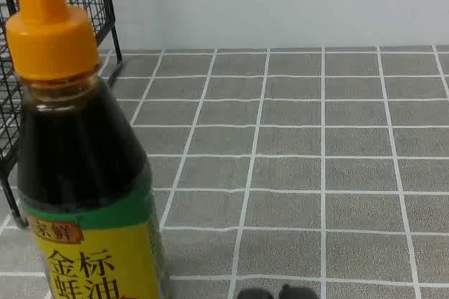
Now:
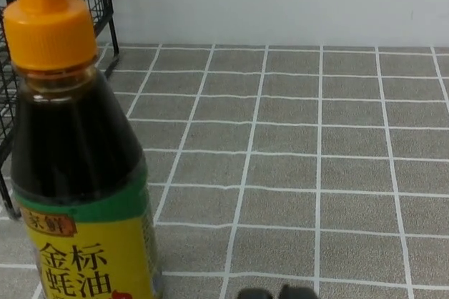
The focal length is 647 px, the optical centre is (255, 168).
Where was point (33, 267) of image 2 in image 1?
[41, 274]
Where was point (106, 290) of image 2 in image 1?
[115, 295]
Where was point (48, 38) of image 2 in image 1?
[50, 48]
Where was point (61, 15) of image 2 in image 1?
[62, 25]
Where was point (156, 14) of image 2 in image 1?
[158, 21]
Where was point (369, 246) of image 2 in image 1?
[375, 245]
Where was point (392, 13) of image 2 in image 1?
[392, 12]
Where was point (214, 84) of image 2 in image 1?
[217, 88]
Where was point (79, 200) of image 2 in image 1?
[85, 207]
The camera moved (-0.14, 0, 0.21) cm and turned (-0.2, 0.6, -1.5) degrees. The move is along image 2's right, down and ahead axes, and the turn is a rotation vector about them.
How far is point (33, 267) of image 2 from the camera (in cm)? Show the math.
In image 1: (41, 274)
Lens distortion: small
Without the rotation = (41, 274) rotated by (0.2, -0.6, 1.5) degrees = (31, 266)
Shift in x = 31 - 33 = -2 px, too small to triangulate
Estimated depth: about 35.8 cm
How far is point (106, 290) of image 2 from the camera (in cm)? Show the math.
In image 1: (115, 295)
Lens distortion: small
Without the rotation = (115, 295) rotated by (0.2, -0.6, 1.5) degrees = (105, 289)
Shift in x = 105 - 106 = -1 px, too small to triangulate
Estimated depth: about 29.2 cm
